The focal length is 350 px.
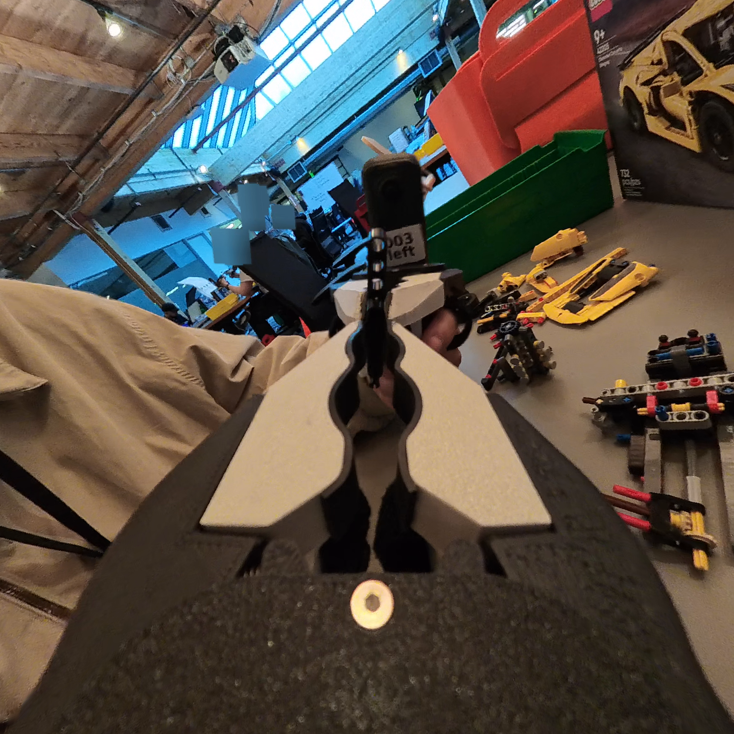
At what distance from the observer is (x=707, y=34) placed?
0.925ft

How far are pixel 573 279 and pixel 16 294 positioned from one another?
602 millimetres

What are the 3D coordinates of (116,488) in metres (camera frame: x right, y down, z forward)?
(-0.240, 0.116, 0.349)

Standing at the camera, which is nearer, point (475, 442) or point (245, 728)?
point (245, 728)

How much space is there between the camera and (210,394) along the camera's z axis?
442mm

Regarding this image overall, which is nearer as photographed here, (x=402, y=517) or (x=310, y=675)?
(x=310, y=675)

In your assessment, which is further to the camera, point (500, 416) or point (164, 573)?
point (500, 416)

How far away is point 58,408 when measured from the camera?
34.8 cm

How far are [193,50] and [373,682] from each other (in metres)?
5.678

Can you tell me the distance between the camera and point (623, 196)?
0.482 m

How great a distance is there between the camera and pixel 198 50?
13.040ft

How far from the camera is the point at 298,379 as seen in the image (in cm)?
10.2

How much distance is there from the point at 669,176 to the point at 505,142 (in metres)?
0.334

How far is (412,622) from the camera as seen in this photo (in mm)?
48

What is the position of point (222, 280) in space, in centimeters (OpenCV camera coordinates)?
(-148.7, -90.8, 368.0)

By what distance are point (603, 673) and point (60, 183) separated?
258.49 inches

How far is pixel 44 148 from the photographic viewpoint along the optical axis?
403.6 cm
